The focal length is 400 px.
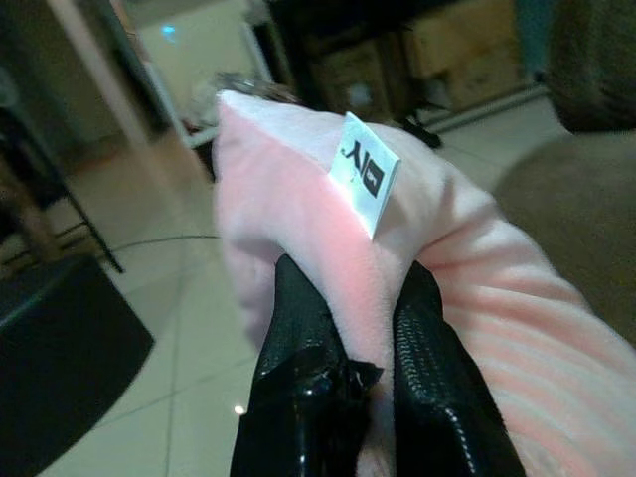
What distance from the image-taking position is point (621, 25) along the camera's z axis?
18.02 inches

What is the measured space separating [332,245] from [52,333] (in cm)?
100.0

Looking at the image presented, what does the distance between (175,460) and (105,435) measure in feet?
0.707

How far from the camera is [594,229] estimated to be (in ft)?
1.125

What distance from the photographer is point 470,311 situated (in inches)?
4.34

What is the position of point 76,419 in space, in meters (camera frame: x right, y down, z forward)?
(-0.542, 0.405, 0.900)

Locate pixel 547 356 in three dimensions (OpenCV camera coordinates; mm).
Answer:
(56, 29, 99)

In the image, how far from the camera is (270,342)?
64mm

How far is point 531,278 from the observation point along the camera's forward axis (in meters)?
0.114

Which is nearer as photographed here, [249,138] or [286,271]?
[286,271]

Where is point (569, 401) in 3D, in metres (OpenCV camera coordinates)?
(0.055, 0.036, 0.090)

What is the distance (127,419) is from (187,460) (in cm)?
21.6

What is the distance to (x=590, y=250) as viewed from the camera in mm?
328

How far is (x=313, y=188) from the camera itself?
8.3 cm

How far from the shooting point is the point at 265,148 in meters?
0.131

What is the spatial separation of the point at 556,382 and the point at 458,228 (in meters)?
0.042

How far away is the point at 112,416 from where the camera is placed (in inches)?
36.80

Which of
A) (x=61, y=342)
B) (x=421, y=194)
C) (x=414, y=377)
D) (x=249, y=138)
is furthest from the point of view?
(x=61, y=342)

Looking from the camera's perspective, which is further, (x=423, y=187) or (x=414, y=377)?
(x=423, y=187)

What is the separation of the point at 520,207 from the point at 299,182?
404 millimetres

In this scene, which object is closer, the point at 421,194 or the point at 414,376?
the point at 414,376

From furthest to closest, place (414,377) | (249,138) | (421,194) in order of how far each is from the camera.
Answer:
(249,138) > (421,194) > (414,377)

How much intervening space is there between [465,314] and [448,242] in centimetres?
2.0
